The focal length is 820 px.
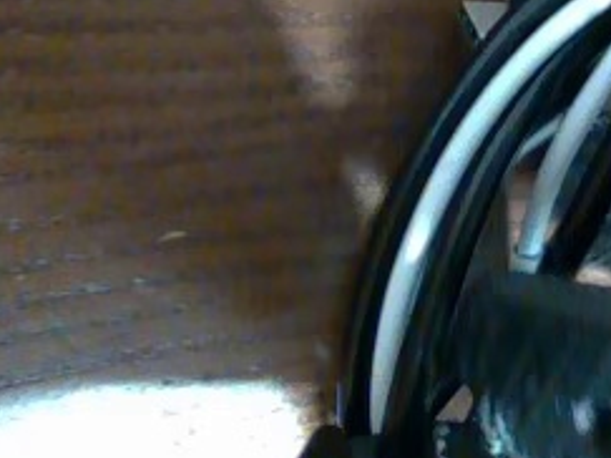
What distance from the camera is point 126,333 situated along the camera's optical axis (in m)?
0.097

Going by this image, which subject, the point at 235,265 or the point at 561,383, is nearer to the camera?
the point at 561,383

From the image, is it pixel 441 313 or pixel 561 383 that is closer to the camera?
pixel 561 383

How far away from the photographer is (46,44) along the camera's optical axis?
81 mm

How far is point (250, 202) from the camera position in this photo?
0.096 meters

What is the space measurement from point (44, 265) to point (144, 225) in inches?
0.43

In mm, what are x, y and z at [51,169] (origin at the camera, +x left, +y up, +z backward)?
(25, 6, -86)

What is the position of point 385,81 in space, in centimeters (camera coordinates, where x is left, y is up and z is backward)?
(-1.0, 1.8, -9.7)

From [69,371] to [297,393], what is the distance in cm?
3.0

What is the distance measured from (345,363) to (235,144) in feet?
0.110

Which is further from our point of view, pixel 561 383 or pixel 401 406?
pixel 401 406

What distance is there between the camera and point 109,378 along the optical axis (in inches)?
3.86

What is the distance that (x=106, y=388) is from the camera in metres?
0.099

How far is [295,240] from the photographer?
10.1 cm

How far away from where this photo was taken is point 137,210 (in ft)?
0.299

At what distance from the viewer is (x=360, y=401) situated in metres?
0.105

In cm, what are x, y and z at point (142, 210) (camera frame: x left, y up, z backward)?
(1.7, 0.2, -9.1)

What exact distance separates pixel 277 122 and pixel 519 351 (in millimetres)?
37

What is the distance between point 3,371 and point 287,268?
0.033m

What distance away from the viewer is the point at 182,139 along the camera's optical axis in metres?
0.090

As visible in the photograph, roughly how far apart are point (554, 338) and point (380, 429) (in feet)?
0.103
